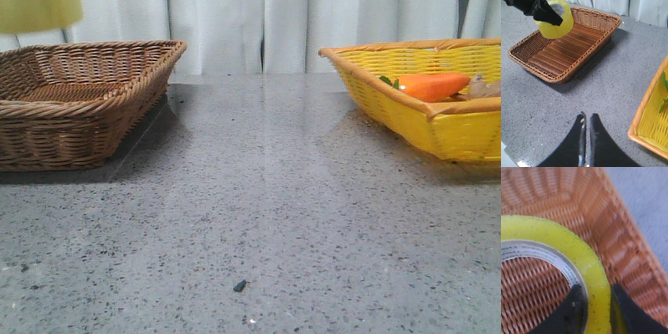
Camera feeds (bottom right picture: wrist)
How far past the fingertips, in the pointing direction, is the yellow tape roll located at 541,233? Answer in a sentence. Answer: Projected onto the approach axis, the distance from the fingertips to the yellow tape roll located at 541,233 comes to 1 centimetre.
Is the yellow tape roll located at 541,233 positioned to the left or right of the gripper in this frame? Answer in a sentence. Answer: Measured against the claw, the yellow tape roll located at 541,233 lies left.
